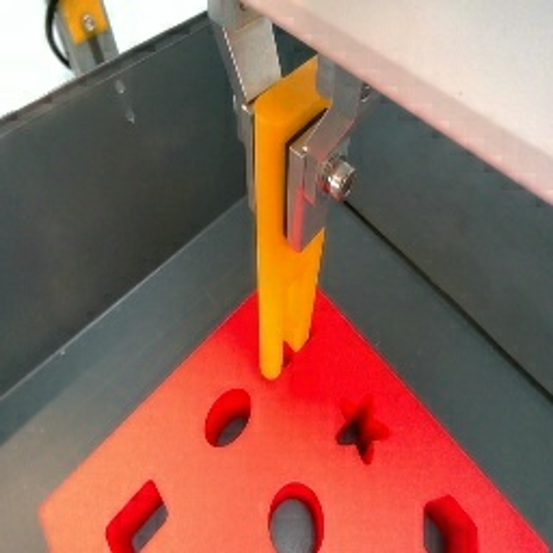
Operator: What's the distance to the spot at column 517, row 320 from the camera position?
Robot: 301 mm.
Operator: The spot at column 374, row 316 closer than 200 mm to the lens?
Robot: Nope.
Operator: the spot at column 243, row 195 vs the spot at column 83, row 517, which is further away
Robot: The spot at column 243, row 195.
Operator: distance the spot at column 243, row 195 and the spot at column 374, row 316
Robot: 183 mm.
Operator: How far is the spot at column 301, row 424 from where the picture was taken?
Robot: 238 mm.
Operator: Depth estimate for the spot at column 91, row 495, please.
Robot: 219 mm.
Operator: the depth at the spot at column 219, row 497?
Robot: 217 mm.
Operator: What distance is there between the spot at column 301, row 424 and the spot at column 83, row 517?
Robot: 148 mm.
